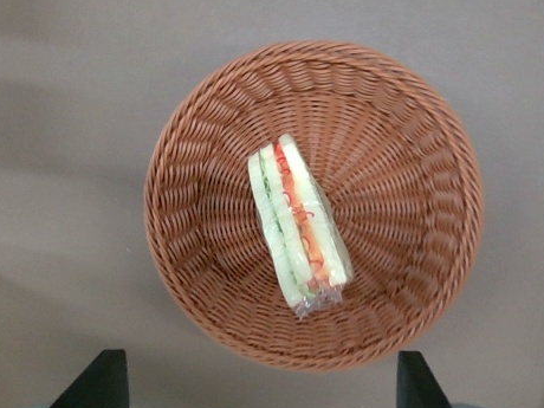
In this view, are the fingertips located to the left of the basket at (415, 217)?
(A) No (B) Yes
B
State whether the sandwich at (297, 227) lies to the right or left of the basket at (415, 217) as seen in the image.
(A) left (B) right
A
